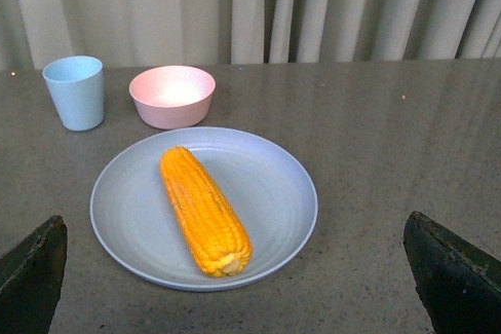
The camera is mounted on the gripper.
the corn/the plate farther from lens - The plate
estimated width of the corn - 49 millimetres
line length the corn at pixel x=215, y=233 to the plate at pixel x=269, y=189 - 122 millimetres
